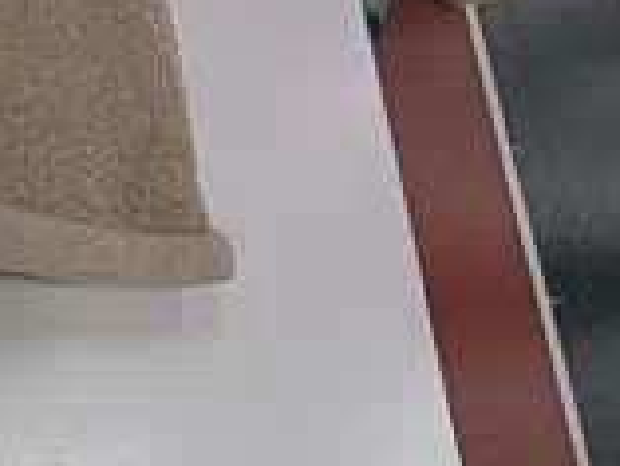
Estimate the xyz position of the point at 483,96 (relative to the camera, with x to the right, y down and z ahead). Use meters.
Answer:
(0.568, -0.461, 2.971)

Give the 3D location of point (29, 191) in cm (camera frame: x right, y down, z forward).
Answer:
(-7.8, -1.1, 23.0)

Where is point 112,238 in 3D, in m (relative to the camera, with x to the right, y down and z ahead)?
(-0.056, 0.002, 0.236)

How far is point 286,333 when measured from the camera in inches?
12.29

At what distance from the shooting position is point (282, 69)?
1.154ft

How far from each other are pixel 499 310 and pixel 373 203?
2292 millimetres

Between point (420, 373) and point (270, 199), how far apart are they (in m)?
0.111

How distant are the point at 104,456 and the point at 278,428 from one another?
78mm

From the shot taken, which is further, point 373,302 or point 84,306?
point 373,302

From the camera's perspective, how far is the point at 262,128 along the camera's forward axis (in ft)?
1.087

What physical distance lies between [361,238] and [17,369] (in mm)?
186

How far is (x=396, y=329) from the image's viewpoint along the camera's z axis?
37.6 centimetres

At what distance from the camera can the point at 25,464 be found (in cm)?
20.9

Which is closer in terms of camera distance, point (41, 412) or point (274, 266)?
point (41, 412)

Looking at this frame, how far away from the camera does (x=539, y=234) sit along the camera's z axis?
10.044 ft

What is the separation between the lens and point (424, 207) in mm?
2372

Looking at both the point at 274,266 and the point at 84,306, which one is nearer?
the point at 84,306

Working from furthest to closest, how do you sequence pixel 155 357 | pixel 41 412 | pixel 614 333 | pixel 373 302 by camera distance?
1. pixel 614 333
2. pixel 373 302
3. pixel 155 357
4. pixel 41 412

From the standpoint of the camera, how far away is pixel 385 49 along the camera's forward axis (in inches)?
96.00

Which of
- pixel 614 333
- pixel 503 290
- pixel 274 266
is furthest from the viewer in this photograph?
pixel 614 333

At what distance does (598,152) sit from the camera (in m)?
3.927

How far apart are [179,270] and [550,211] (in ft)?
10.170

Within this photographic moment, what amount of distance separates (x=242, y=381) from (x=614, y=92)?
4472 millimetres
